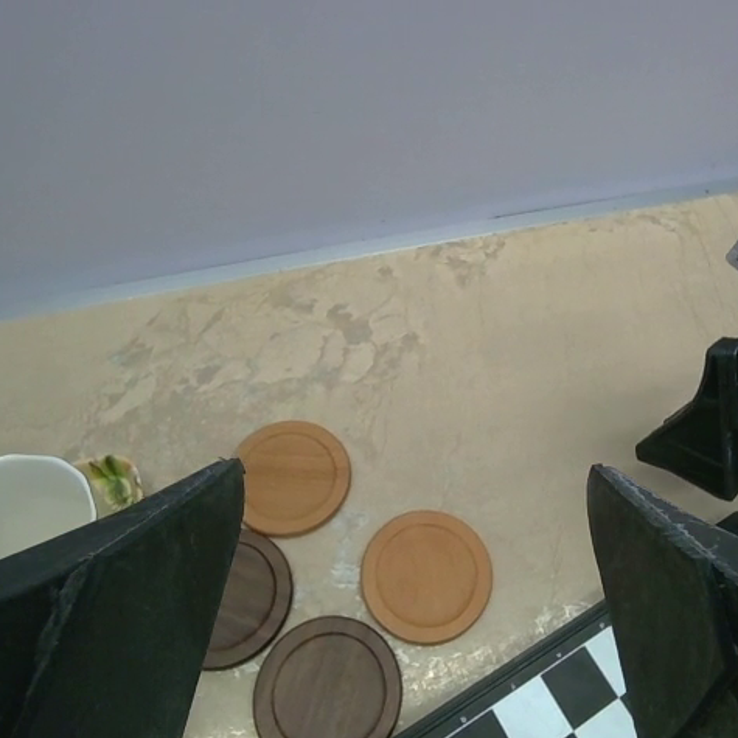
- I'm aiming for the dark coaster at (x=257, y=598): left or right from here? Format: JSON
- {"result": "left"}
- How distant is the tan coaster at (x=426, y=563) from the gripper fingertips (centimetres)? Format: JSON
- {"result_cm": 28.9}
